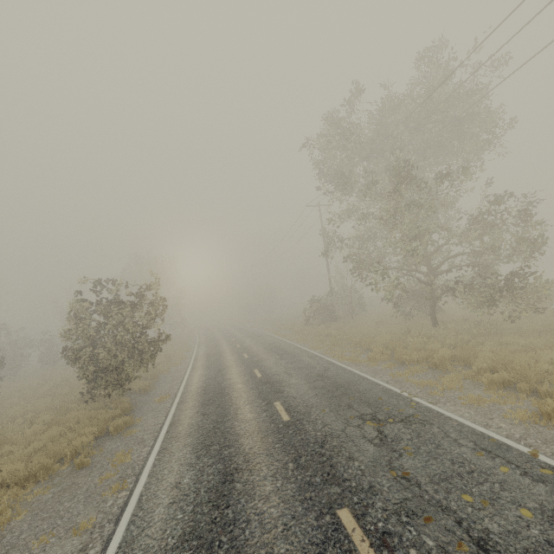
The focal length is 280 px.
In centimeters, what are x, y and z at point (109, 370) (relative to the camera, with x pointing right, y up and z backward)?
(-714, -397, -1181)

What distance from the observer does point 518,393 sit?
24.1ft

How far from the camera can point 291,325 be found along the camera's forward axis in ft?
95.6

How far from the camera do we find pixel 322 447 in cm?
608

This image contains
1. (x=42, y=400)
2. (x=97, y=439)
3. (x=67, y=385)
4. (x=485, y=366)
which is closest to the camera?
(x=485, y=366)

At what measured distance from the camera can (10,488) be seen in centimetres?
716

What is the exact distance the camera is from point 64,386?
717 inches

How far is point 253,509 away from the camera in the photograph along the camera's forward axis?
4.65 meters

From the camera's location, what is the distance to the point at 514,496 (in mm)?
4035

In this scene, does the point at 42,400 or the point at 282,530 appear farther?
the point at 42,400

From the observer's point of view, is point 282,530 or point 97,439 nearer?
point 282,530

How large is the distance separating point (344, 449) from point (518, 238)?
13228 millimetres

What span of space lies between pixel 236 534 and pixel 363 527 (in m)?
1.91

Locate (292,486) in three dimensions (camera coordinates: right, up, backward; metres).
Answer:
(0.27, -3.79, -5.01)

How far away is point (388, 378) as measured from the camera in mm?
10188

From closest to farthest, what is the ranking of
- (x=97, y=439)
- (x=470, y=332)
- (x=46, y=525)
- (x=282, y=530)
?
(x=282, y=530) → (x=46, y=525) → (x=97, y=439) → (x=470, y=332)

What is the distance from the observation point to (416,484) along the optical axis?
14.9ft

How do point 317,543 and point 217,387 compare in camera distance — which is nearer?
point 317,543

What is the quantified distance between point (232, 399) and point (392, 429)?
5888 mm

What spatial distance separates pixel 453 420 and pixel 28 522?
31.2 feet

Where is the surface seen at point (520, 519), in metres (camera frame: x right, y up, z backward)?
(3.21, -3.20, -3.65)

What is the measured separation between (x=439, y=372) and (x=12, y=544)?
11.9 m
